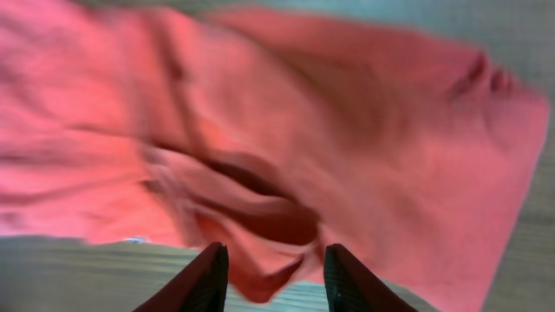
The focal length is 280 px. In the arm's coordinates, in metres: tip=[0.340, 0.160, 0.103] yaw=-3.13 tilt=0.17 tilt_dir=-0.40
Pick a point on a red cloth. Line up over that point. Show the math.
Red cloth: pixel (315, 131)
Spot straight below the gripper: (299, 152)
Gap right in the image ~ 0.009 m
Gap up in the image ~ 0.015 m
Image right, in the arm's axes = (cos(yaw), sin(yaw)) = (cos(-3.13), sin(-3.13)) = (-1.000, -0.012)
Image up, in the arm's axes = (-sin(yaw), cos(yaw)) = (0.012, -1.000)
Move = gap right * image right + gap up * image up = 0.009 * (-1.000, -0.012) + 0.015 * (0.012, -1.000) = (-0.009, -0.015) m
Goal = tip + move = (0.340, 0.160) + (-0.009, -0.015) = (0.331, 0.145) m
Length of the move = sqrt((-0.009)**2 + (-0.015)**2) = 0.017 m
Lined up before moving (within 0.02 m)? 0.017 < 0.02, so yes
